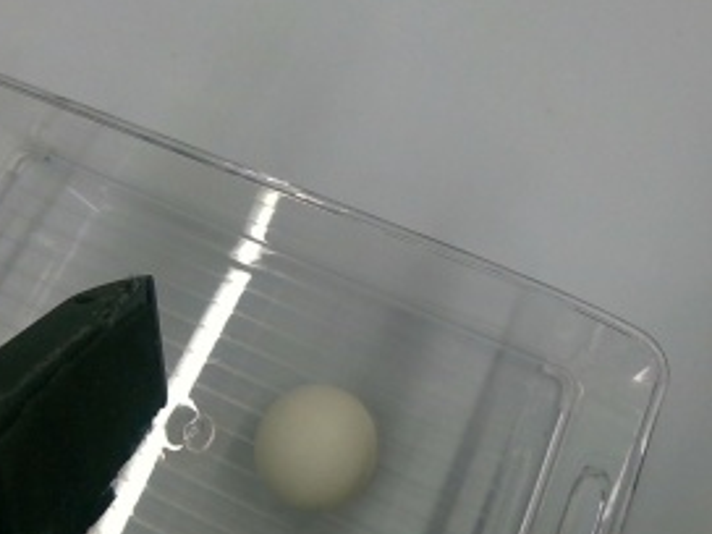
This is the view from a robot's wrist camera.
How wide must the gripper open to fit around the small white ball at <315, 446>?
Somewhere near 4.3 cm.
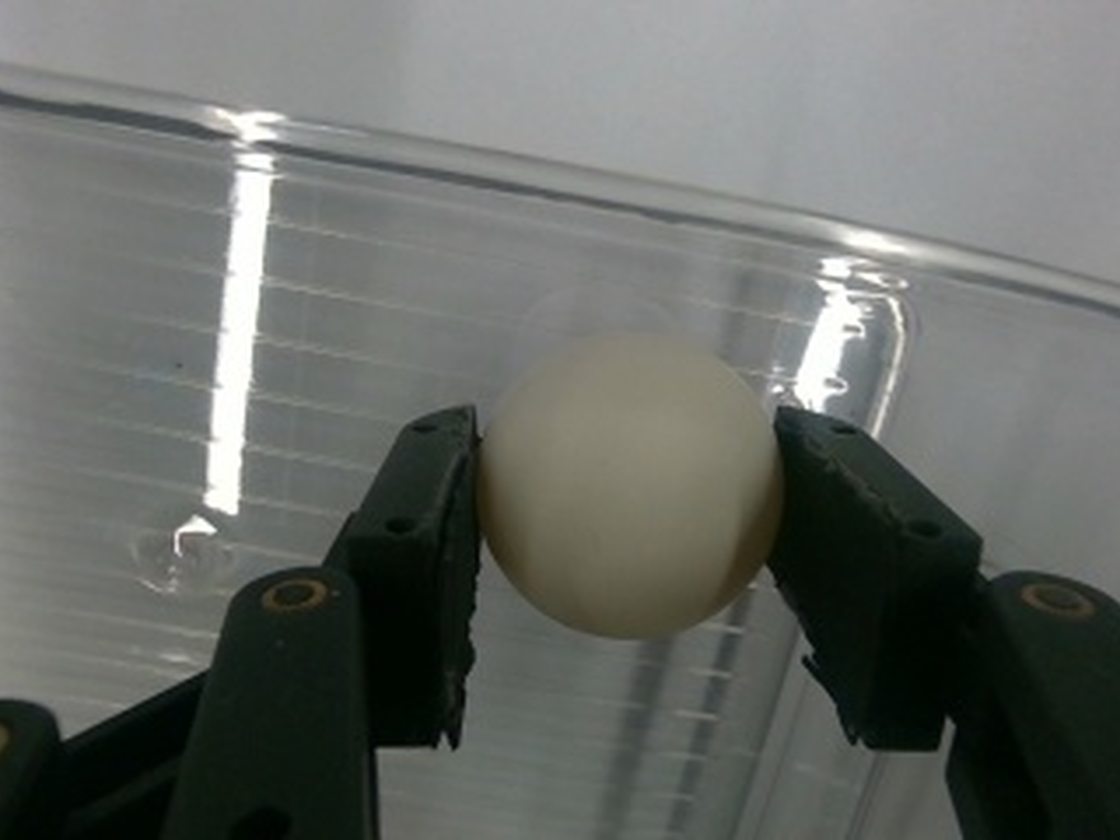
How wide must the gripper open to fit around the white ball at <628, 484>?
Somewhere near 3.6 cm.
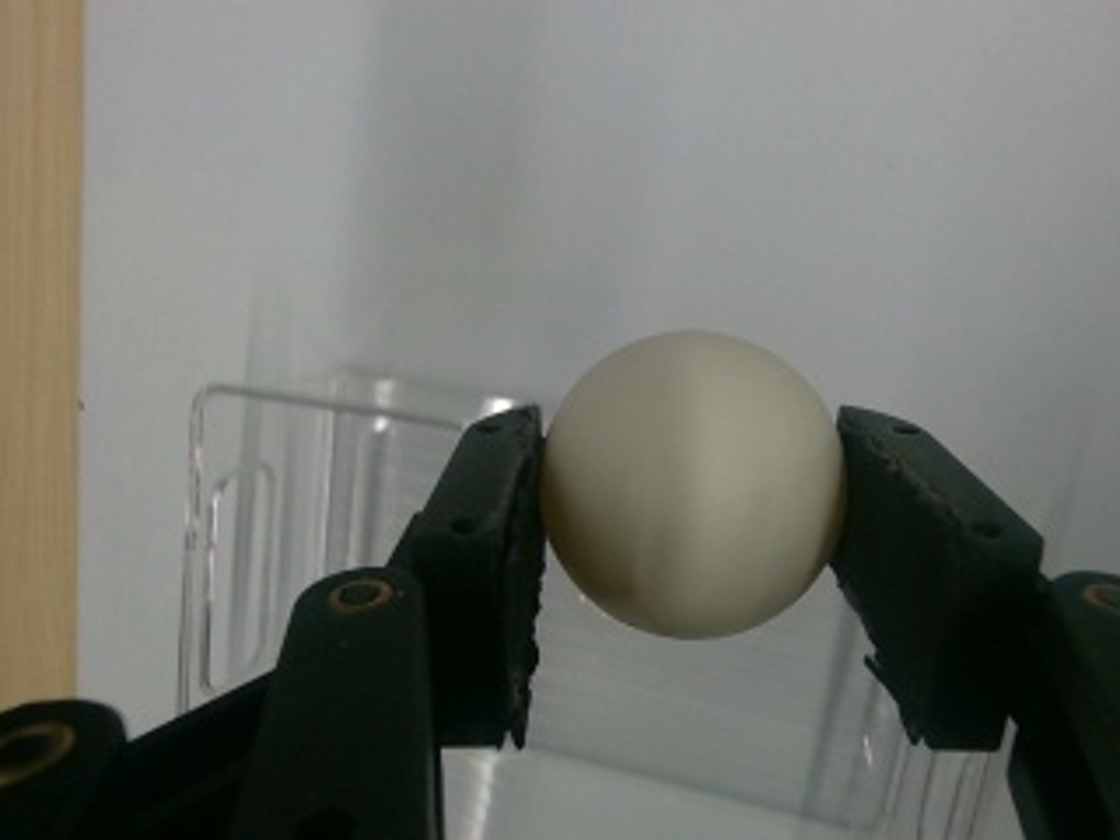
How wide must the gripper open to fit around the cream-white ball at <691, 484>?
Somewhere near 3.4 cm.
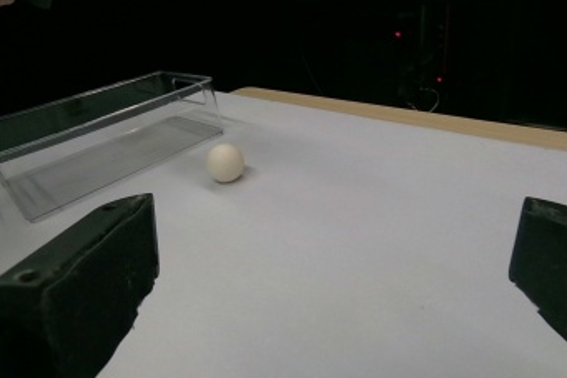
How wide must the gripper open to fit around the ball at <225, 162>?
Somewhere near 3.7 cm.
